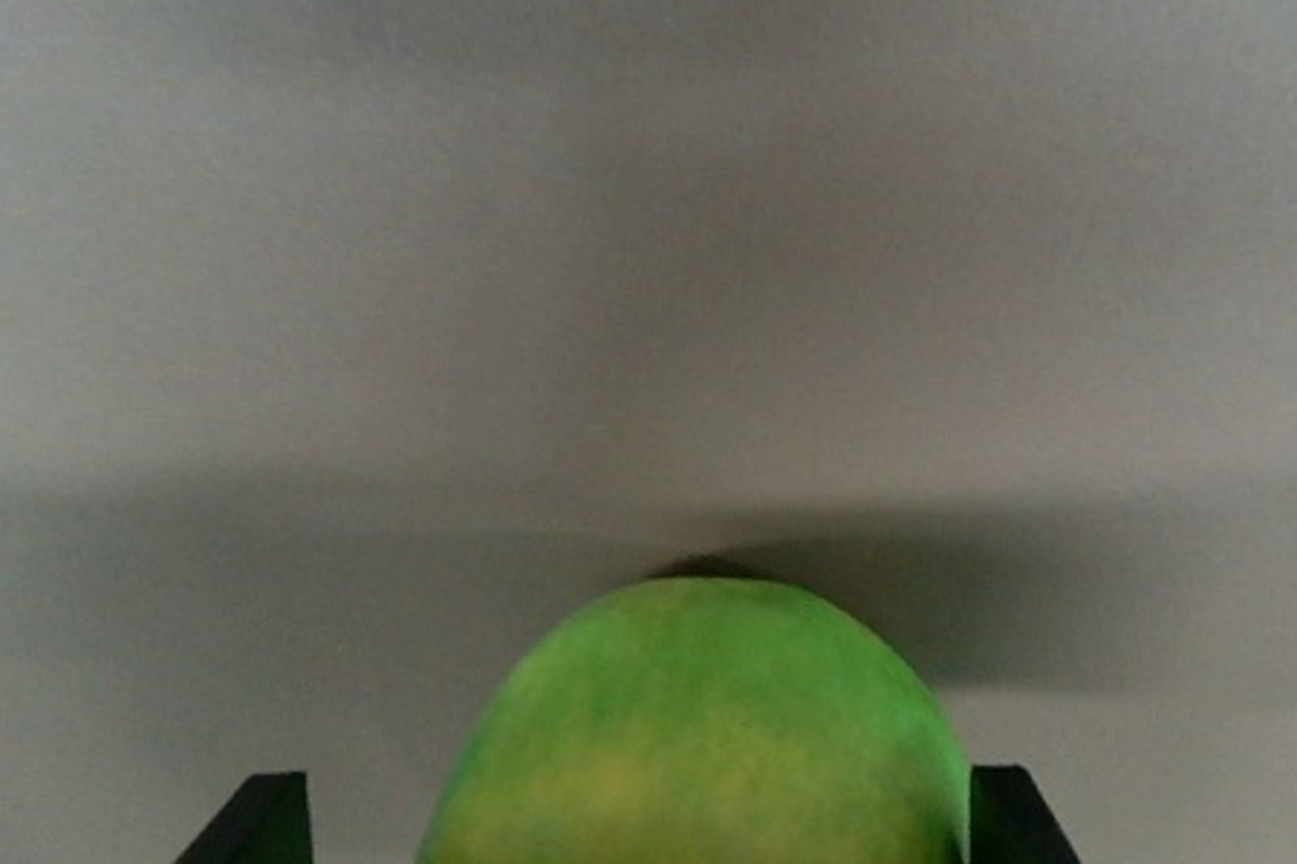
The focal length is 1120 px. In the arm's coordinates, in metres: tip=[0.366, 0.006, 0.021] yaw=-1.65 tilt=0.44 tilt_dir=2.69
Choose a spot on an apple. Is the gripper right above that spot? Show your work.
Apple: pixel (688, 827)
Going straight down, the gripper lands at: (674, 659)
Gap right in the picture ~ 0.012 m
Gap up in the picture ~ 0.026 m, ignoring height (the point only appears below the landing spot because of the viewpoint)
Picture right, in the arm's axes = (cos(yaw), sin(yaw)) = (cos(-1.65), sin(-1.65)) = (-0.079, -0.997)
Picture up, in the arm's axes = (-sin(yaw), cos(yaw)) = (0.997, -0.079)
Move = gap right * picture right + gap up * picture up = 0.012 * (-0.079, -0.997) + 0.026 * (0.997, -0.079) = (0.025, -0.014) m
New position = tip + move = (0.366, 0.006) + (0.025, -0.014) = (0.391, -0.008) m
Distance to move = sqrt(0.025**2 + (-0.014)**2) = 0.029 m
Lined up (within 0.02 m)? 0.029 >= 0.02, so no
